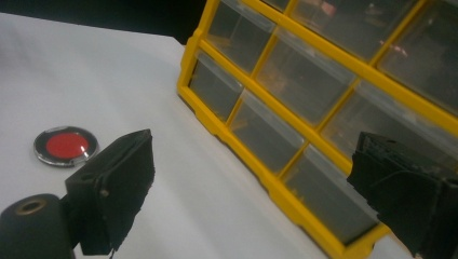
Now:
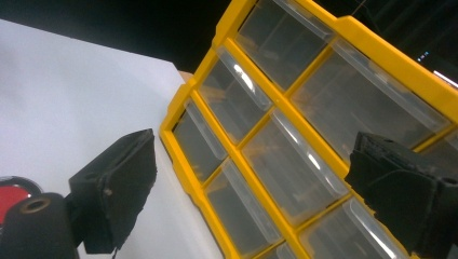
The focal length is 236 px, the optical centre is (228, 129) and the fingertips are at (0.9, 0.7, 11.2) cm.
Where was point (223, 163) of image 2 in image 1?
[242, 94]
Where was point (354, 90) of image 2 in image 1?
out of view
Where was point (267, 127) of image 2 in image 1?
[275, 47]
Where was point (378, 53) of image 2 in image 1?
out of view
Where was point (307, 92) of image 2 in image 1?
[304, 3]
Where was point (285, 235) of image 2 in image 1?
[309, 137]
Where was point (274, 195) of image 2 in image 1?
[293, 107]
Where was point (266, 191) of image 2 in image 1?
[285, 106]
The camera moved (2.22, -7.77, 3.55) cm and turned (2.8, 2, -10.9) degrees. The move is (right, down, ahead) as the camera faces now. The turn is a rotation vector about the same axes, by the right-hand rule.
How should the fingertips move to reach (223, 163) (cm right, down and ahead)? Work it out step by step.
In image 1: (242, 94)
Lens distortion: small
With the camera's turn undone = (242, 94) rotated by (-2.8, -2, 10.9) degrees = (239, 108)
Disparity in y = 108 - 163 = -55 px
Pixels from centre = 108 - 129 = -21 px
Depth = (focal length * move down - pixels from centre * move ahead) / disparity = (236 * (-7.77) - (-21) * 3.55) / (-55) = (-1833.72 - (-74.55)) / (-55) = -1759.17 / (-55) = 32.0 cm
Right of the camera: about -0.7 cm
Down from the camera: about 4.8 cm
From the fingertips = (right, down, depth) - fingertips = (-0.7, 4.8, 32.0) - (0.9, 0.7, 11.2) = (-1.6, 4.1, 20.8) cm
Between the fingers? no
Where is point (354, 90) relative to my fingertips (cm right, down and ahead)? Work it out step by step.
In image 1: out of view, so can't triangulate
Depth: about 22.3 cm
Right of the camera = (x - centre x) * depth / focal length = (354 - 228) * 22.3 / 236 = 11.9 cm
Down from the camera = (y - centre y) * depth / focal length = (90 - 129) * 22.3 / 236 = -3.7 cm
From the fingertips = (right, down, depth) - fingertips = (11.9, -3.7, 22.3) - (0.9, 0.7, 11.2) = (11.0, -4.4, 11.1) cm
Between the fingers? no
